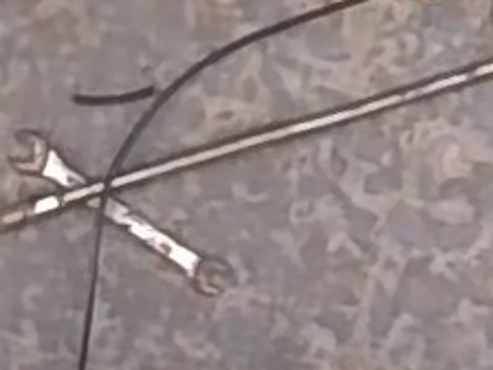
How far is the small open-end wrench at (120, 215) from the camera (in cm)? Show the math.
Edges: (18, 146), (228, 285)
True size parallel to the image plane ~ 11.9 cm
Apparent size = sqrt((228 - 18)**2 + (285 - 146)**2) = 252 px
Focal length ~ 1320 px
Distance from the camera = focal length * true size / apparent size = 1320 * 11.9 / 252 = 62.3 cm
